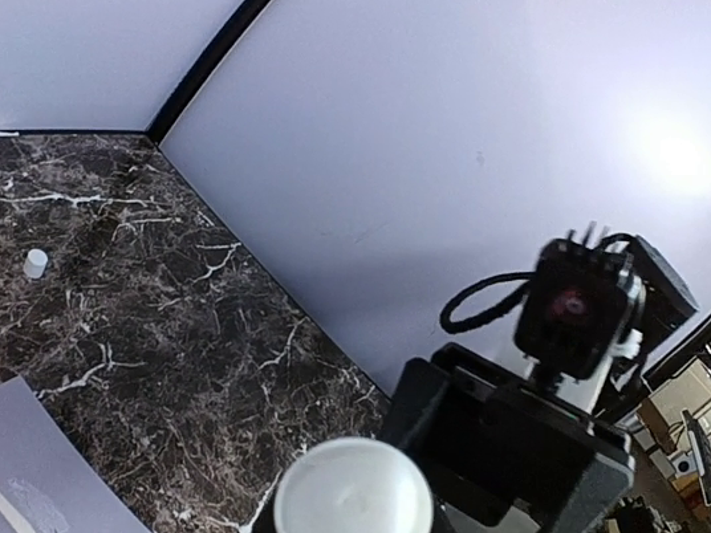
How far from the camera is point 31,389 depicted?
32.4 centimetres

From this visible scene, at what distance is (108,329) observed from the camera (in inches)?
17.42

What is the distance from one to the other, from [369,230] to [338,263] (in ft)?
0.277

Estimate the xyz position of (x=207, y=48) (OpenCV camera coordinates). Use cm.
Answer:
(-28.6, -42.5, 78.5)

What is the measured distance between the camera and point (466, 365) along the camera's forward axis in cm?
20.7

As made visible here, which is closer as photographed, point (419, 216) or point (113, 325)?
point (113, 325)

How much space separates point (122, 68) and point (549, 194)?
742 millimetres

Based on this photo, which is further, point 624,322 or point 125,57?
point 125,57

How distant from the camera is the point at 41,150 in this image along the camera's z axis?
53.4cm

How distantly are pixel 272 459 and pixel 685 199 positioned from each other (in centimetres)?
75.2

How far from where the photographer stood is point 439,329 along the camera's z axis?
80.0 centimetres

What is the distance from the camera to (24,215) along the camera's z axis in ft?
1.445

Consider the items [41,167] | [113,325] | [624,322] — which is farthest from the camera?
[41,167]

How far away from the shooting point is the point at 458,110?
71.5cm

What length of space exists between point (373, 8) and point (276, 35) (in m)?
0.189

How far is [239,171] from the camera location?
0.846 metres

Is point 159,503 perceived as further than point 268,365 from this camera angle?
No

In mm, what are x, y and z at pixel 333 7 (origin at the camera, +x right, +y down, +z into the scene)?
(-37, -467, 729)

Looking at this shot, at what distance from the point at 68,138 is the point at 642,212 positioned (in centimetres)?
94.4

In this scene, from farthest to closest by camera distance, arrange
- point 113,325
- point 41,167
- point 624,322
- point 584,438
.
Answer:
1. point 41,167
2. point 113,325
3. point 584,438
4. point 624,322

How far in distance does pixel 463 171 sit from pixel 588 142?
0.721 feet

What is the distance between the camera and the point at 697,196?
62.3 centimetres

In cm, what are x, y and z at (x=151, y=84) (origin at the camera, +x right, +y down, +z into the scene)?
(-37.8, -34.0, 74.3)
